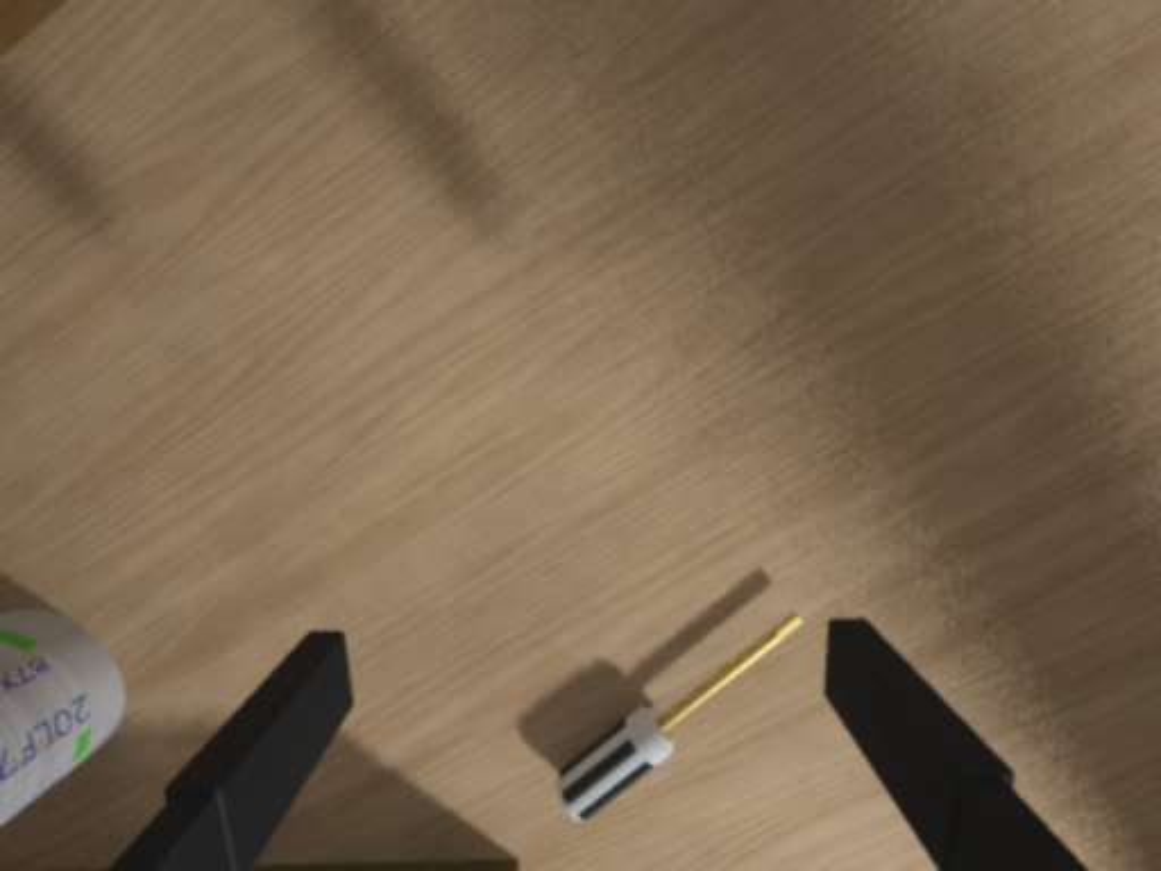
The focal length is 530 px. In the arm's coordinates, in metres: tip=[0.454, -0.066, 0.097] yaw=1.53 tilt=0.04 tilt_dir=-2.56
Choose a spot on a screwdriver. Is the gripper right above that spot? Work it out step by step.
Screwdriver: pixel (642, 738)
Where the gripper would land: (591, 529)
Error right in the picture ≈ 0.017 m
Error up in the picture ≈ -0.075 m
Picture right, in the arm's axes = (cos(yaw), sin(yaw)) = (cos(1.53), sin(1.53)) = (0.041, 0.999)
Picture up, in the arm's axes = (-sin(yaw), cos(yaw)) = (-0.999, 0.041)
Move = error right × picture right + error up × picture up = 0.017 × (0.041, 0.999) + (-0.075) × (-0.999, 0.041) = (0.076, 0.014) m
New position = tip + move = (0.454, -0.066) + (0.076, 0.014) = (0.530, -0.052) m
Distance to move = √(0.076² + 0.014²) = 0.077 m
Lined up (within 0.02 m)? 0.077 ≥ 0.02, so no
